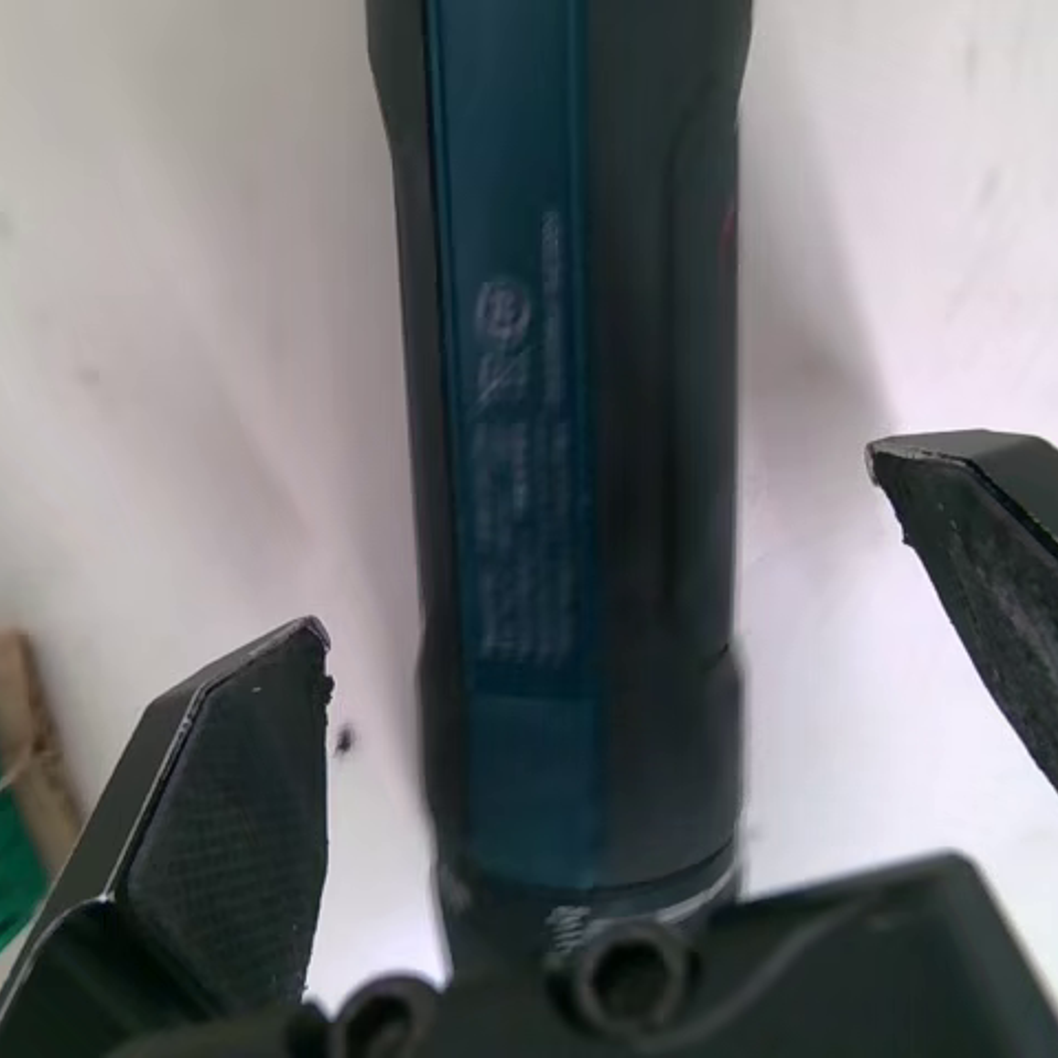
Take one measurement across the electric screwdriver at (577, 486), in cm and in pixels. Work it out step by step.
True size ≈ 3.3 cm
Edge pixels: (415, 486), (735, 486)
Size in pixels = 735 - 415 = 320 px
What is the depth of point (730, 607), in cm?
9.5
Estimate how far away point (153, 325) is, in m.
0.11
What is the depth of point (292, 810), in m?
0.09
